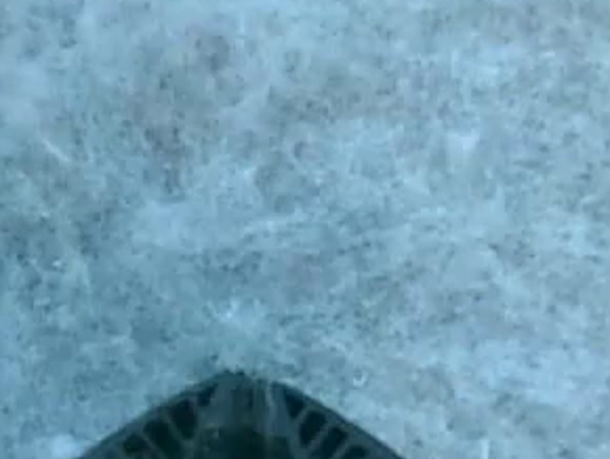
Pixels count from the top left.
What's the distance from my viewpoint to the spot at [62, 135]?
5.4 in
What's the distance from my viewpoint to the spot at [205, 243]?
5.3 in
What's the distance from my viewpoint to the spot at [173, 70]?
5.4 in
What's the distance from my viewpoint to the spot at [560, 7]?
5.3 in
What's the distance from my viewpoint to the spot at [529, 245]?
5.1 in
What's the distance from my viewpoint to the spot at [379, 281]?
5.1 in
